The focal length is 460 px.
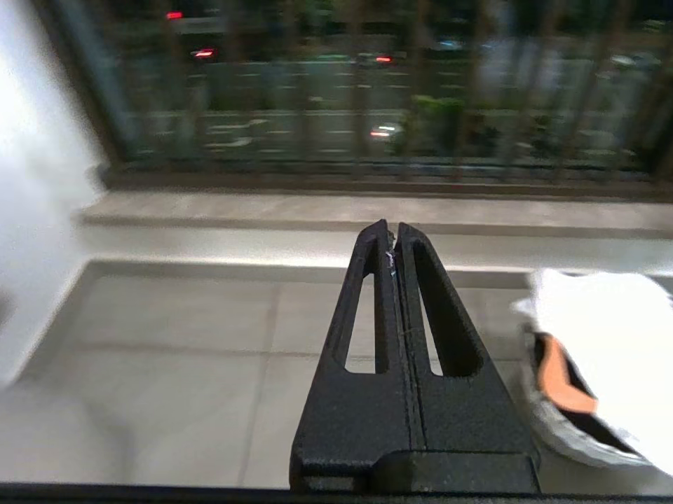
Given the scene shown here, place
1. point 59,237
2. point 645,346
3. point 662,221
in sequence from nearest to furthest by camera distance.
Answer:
point 645,346, point 662,221, point 59,237

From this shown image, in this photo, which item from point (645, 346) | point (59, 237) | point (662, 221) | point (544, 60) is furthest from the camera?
point (59, 237)

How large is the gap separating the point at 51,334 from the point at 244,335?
512 millimetres

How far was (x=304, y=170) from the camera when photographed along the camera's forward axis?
1.171m

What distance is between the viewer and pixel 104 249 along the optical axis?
1.346 metres

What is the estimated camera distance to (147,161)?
124.2 centimetres

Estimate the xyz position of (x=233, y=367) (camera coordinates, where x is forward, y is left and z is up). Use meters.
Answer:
(1.202, 0.267, -0.302)

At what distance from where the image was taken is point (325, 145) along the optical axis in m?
1.145

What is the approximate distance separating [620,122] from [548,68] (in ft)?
0.787

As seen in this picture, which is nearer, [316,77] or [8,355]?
[316,77]

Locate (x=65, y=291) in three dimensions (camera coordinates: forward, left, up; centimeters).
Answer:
(129.9, 75.6, -11.0)

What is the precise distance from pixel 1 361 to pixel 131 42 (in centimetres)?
81.4

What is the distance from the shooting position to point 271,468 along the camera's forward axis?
1.037m

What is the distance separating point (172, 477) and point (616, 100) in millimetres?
1303

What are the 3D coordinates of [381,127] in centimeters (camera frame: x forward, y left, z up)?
(109.0, -10.8, 29.8)

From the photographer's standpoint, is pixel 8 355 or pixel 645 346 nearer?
pixel 645 346

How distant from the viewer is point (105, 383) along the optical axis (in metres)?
1.191

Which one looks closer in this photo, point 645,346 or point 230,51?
point 645,346

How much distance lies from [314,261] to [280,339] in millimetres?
238

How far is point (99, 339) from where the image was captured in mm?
1278

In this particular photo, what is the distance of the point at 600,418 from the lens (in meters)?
0.744

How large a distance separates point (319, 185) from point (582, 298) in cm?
66.1

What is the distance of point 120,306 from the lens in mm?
1343
